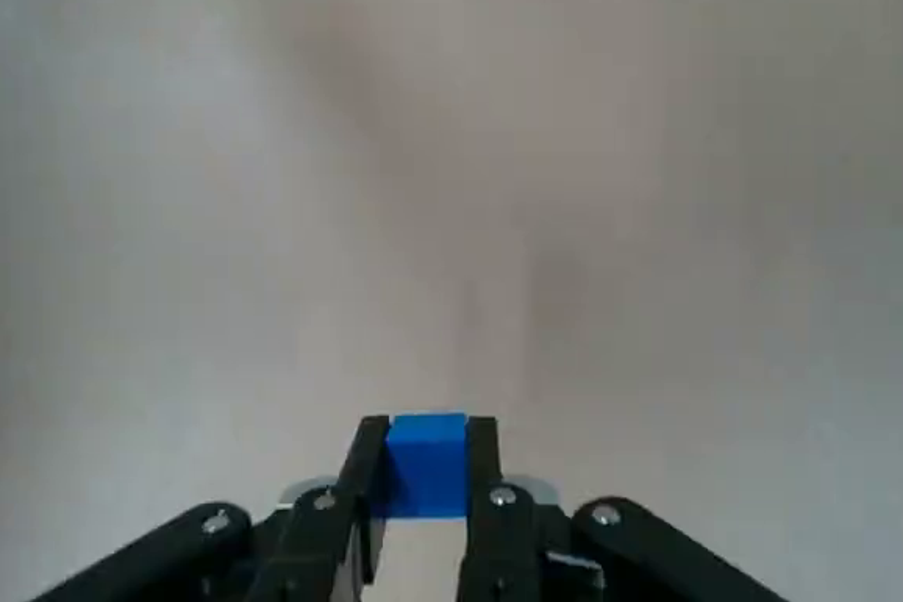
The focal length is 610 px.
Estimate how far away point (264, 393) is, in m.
0.245
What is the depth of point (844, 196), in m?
0.261
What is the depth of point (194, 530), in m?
0.099
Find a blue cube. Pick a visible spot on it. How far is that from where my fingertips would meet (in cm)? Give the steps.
Where the fingertips would meet: pixel (432, 443), depth ~ 15.6 cm
Blue cube: pixel (427, 463), depth ~ 13.2 cm
Forward = object depth - fingertip depth = 13.2 - 15.6 = -2.4 cm
Right of the fingertips ~ 0.0 cm
Down from the fingertips ~ -0.4 cm
Total distance = sqrt(forward**2 + right**2 + down**2) = sqrt((-2.4)**2 + 0.0**2 + (-0.4)**2) = 2.4 cm
